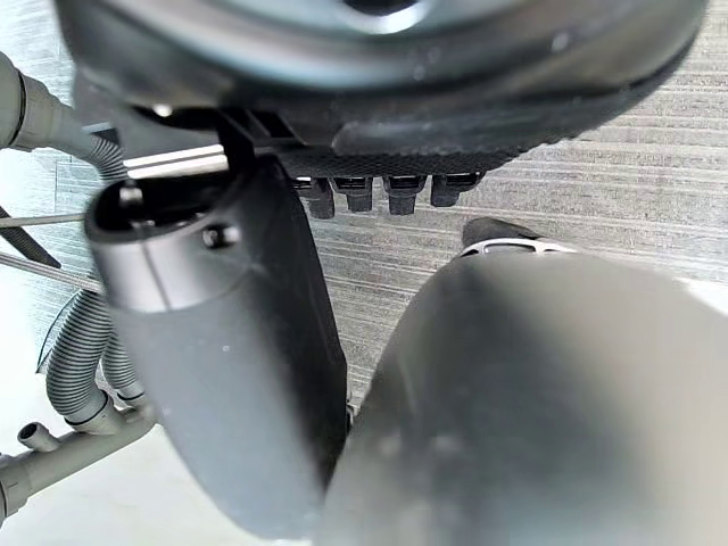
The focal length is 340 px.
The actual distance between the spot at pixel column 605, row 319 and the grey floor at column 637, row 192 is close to 51.0 centimetres.
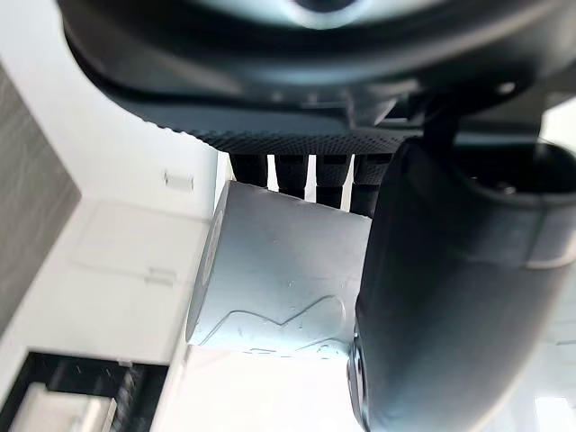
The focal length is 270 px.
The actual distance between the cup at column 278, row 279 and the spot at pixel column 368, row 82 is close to 6.6 centimetres.
